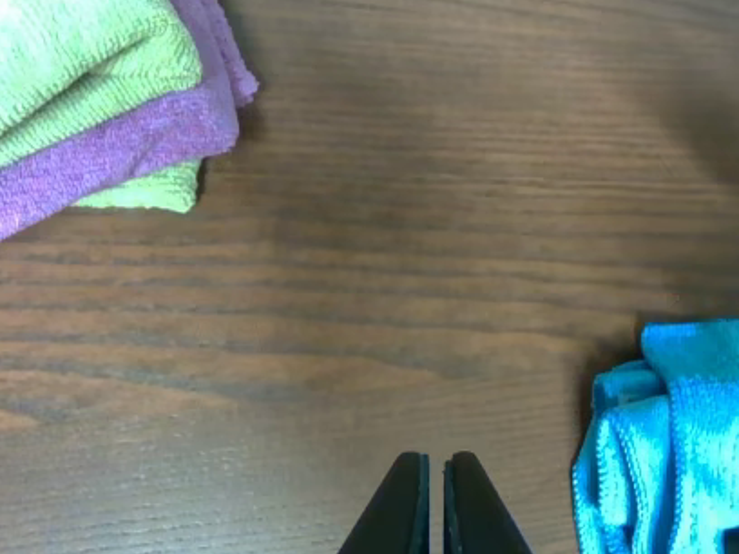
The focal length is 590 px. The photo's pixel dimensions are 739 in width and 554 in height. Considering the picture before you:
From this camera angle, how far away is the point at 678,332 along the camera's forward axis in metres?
0.27

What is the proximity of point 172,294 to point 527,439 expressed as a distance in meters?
0.17

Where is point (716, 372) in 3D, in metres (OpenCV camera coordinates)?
(0.153, 0.042, 0.244)

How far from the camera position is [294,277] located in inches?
10.45

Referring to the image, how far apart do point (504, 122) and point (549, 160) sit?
3.1 cm

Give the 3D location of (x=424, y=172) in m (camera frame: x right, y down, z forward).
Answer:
(0.027, -0.051, 0.286)

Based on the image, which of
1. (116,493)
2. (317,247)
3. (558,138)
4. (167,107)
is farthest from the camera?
(558,138)

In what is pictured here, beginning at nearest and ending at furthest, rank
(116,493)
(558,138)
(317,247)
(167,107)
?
(167,107) → (116,493) → (317,247) → (558,138)

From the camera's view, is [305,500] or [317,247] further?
[317,247]

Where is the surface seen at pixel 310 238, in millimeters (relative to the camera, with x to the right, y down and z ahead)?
(-26, -18, 271)

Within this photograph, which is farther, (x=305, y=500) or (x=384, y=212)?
(x=384, y=212)

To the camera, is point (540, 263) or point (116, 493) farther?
point (540, 263)

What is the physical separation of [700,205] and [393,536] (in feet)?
1.00

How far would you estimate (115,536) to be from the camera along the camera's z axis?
0.765ft

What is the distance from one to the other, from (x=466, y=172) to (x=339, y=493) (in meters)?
0.16

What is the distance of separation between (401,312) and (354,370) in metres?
0.03

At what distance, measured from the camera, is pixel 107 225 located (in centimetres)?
26.1

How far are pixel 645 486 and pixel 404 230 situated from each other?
0.495ft

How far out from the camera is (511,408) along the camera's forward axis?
0.26 m

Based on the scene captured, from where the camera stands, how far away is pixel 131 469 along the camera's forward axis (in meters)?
0.24

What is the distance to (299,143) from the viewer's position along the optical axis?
0.28 m

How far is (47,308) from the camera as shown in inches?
9.83

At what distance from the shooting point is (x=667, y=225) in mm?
297
